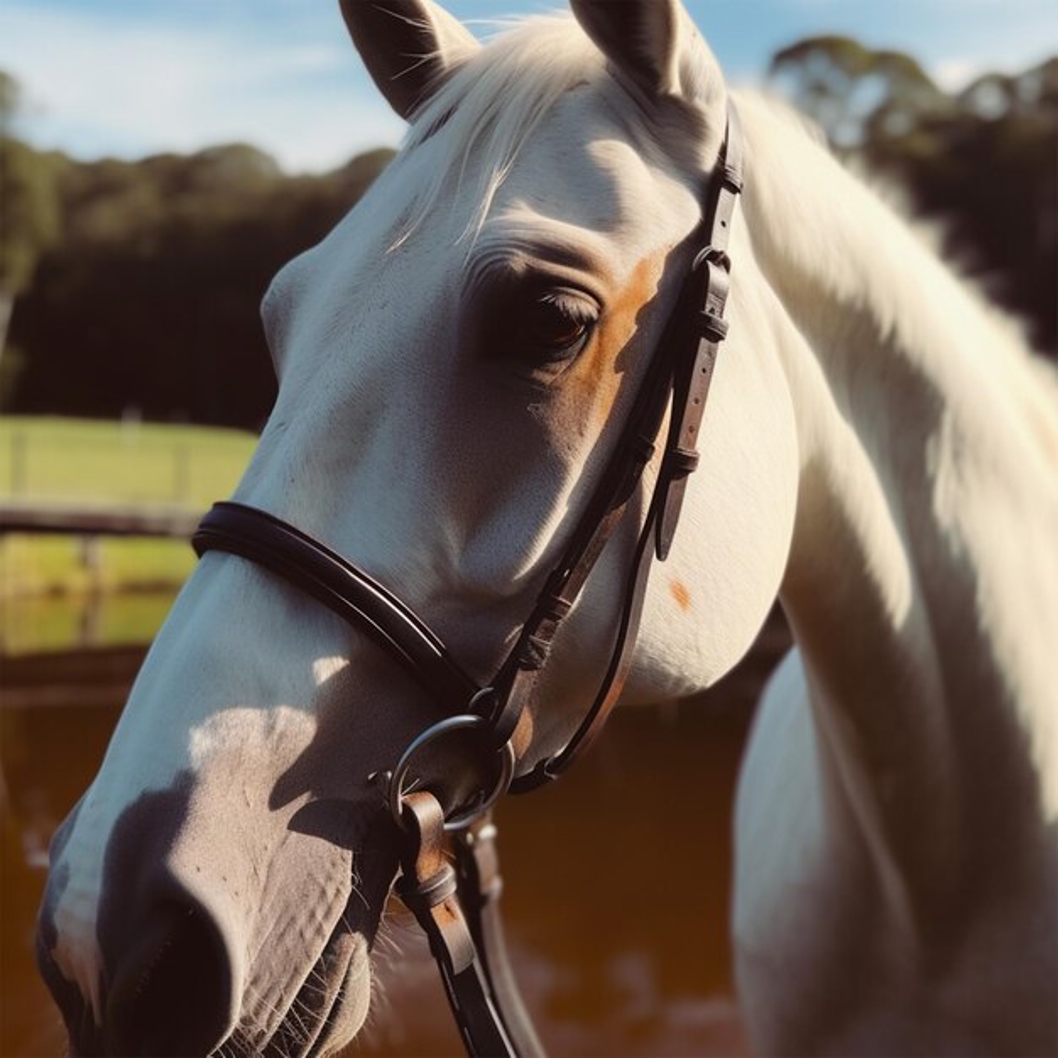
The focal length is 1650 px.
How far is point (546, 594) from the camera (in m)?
0.987
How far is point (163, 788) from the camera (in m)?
0.903
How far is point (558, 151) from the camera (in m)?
1.027
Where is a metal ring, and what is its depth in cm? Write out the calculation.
Position in the image: (431, 737)
Edges: (389, 786), (512, 754)
Span in the image = √((512 − 389)² + (786 − 754)²) = 127 px
Physical span ≈ 7.5 cm
Depth = focal length × physical span ÷ span in the image = 1650 × 7.5 ÷ 127 = 97.4 cm
